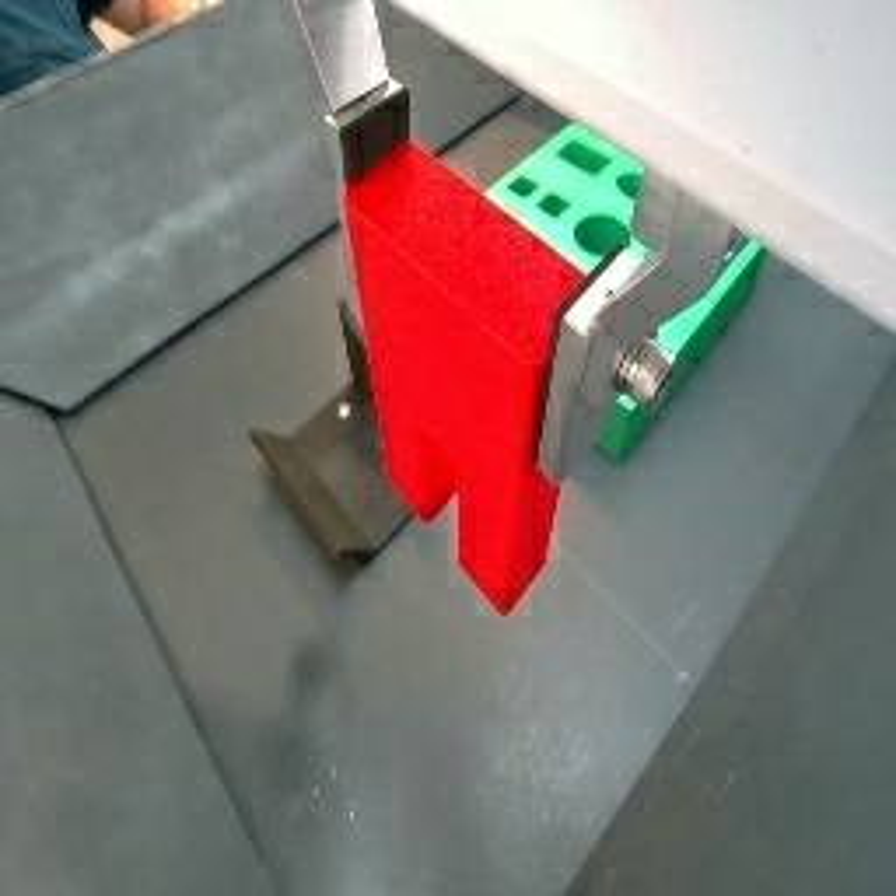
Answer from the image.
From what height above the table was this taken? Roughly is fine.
approx. 36 cm
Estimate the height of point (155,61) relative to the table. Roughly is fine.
approx. 13 cm
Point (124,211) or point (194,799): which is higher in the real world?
point (124,211)
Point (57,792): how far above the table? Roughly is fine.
approx. 7 cm
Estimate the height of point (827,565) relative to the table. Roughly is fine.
approx. 3 cm
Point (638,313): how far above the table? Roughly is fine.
approx. 29 cm
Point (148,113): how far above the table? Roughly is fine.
approx. 11 cm
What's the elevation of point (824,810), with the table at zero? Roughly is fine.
approx. 8 cm
